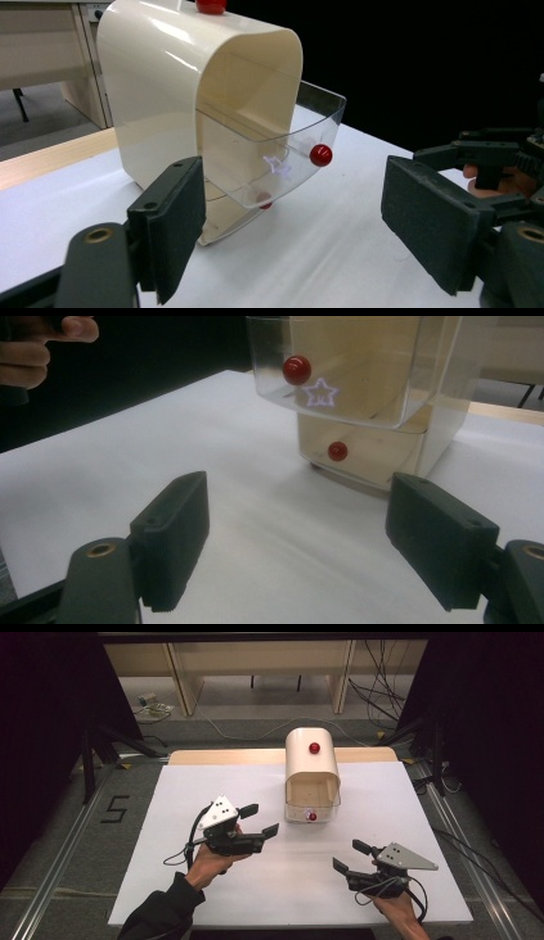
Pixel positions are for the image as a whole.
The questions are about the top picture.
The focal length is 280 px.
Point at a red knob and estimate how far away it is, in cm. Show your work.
Location: (321, 154)
Opposite edges: (309, 155), (331, 155)
Span in the image = 331 - 309 = 22 px
Actual span ≈ 1.6 cm
Depth = focal length * actual span / span in the image = 280 * 1.6 / 22 = 20.4 cm
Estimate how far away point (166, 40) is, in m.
0.207
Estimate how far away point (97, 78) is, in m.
1.553
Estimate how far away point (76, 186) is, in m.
0.344
